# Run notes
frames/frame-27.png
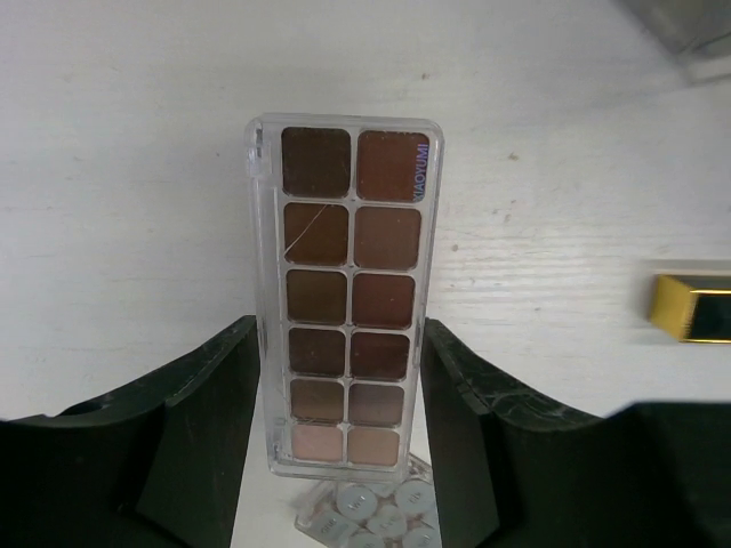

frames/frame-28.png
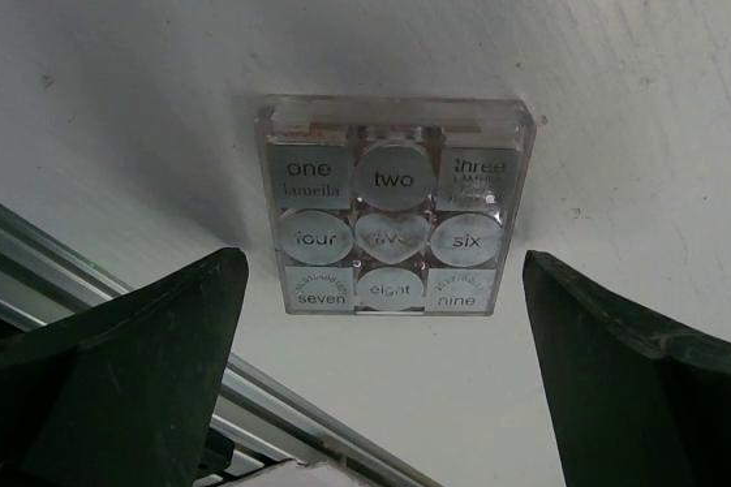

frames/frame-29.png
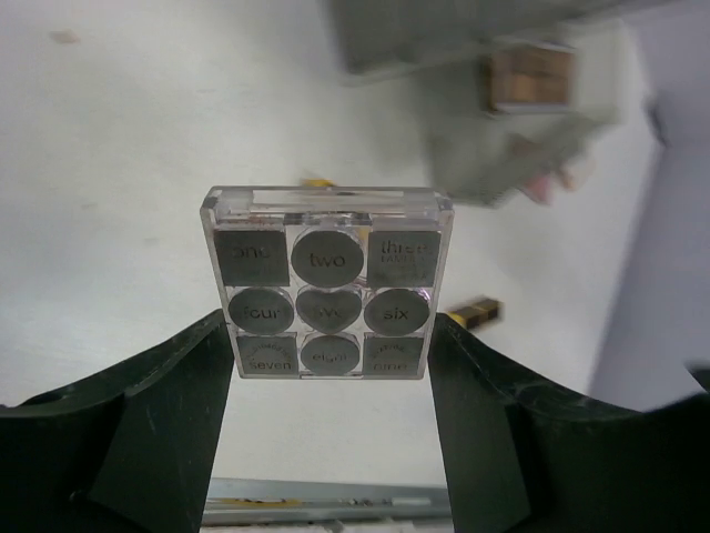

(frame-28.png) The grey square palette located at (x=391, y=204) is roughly 6 cm across.
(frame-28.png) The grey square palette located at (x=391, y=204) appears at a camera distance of 13 cm.
